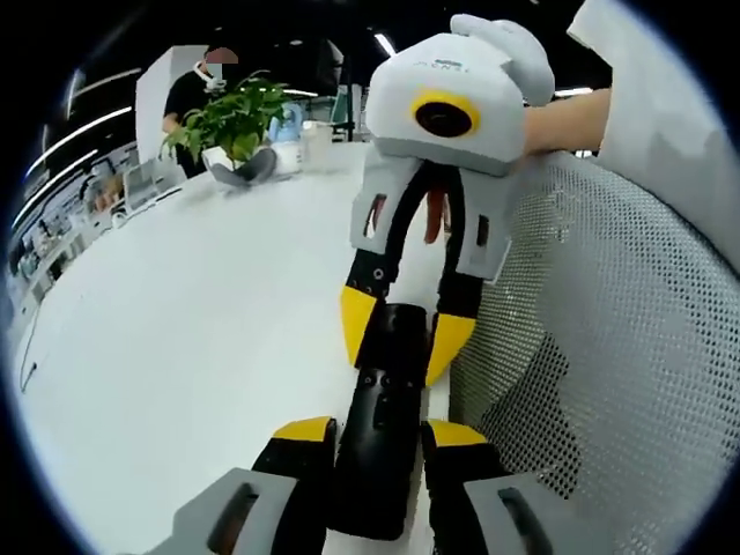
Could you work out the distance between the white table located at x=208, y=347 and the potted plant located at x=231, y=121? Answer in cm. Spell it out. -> Fifty-seven centimetres
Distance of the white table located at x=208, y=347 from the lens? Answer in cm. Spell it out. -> Sixteen centimetres
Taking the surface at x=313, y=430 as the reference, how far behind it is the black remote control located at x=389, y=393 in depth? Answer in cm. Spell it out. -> Three centimetres
